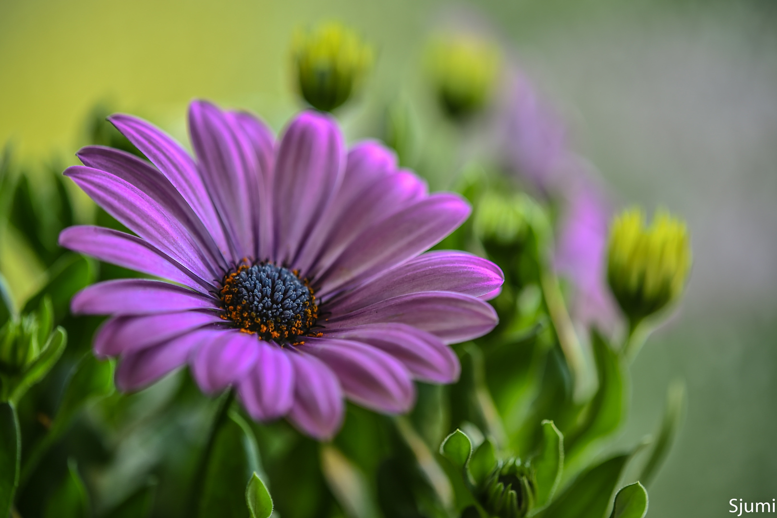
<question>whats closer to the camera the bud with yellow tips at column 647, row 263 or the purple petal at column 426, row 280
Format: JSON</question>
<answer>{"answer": "purple petal"}</answer>
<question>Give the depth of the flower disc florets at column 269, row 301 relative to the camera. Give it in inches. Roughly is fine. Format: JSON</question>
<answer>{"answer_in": 6}</answer>
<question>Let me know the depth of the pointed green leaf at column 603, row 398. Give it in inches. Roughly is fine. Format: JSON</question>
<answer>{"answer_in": 6}</answer>
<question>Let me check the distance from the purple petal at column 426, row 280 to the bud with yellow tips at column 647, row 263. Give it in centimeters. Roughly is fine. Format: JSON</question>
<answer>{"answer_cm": 4}</answer>
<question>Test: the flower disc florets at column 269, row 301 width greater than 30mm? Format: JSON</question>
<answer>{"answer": false}</answer>
